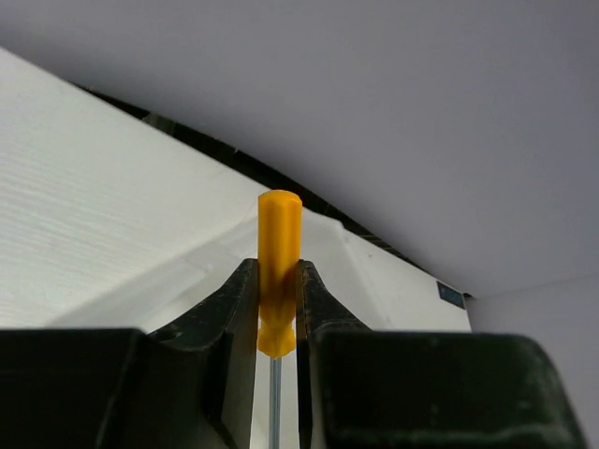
Prompt: Between the point at (427, 210) and the point at (178, 59), what's closest to the camera?
Response: Comparing the point at (427, 210) and the point at (178, 59), the smaller distance from the camera belongs to the point at (178, 59).

Prompt: Depth to the point at (346, 396), please.
Response: Along the camera's viewing axis, the point at (346, 396) is 0.031 m out.

Prompt: camera to the point at (34, 285) distance pls
Response: The depth of the point at (34, 285) is 0.225 m.

